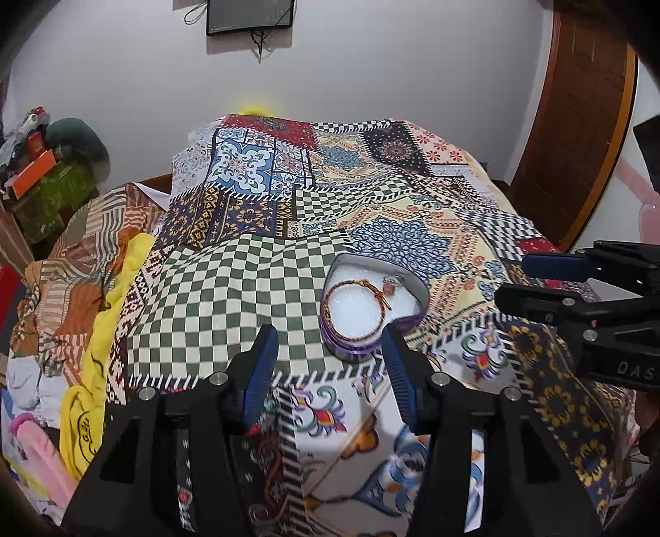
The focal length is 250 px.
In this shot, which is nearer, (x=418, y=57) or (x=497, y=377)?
(x=497, y=377)

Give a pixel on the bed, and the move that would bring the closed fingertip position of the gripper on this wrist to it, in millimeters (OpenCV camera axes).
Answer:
[231,289], offset (-97, -12, 104)

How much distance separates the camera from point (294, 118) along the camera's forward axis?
3.811 ft

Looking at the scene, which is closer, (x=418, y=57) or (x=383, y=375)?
(x=383, y=375)

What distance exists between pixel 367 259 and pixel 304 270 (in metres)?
0.070

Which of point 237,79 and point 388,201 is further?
point 237,79

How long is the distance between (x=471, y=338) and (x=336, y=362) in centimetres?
11.8

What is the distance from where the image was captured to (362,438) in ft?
0.509

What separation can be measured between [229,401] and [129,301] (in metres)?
0.290

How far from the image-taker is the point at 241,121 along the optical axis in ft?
1.667

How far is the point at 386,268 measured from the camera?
24.2cm

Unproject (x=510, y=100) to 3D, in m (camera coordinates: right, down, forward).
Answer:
(1.342, -1.235, 1.220)

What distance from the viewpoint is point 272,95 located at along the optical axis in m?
1.036

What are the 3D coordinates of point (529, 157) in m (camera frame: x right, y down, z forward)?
(1.606, -0.881, 1.445)

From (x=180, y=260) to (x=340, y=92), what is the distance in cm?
124.1

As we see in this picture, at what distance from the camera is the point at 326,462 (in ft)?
0.457

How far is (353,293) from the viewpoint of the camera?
230mm

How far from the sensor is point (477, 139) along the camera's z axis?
1460 mm
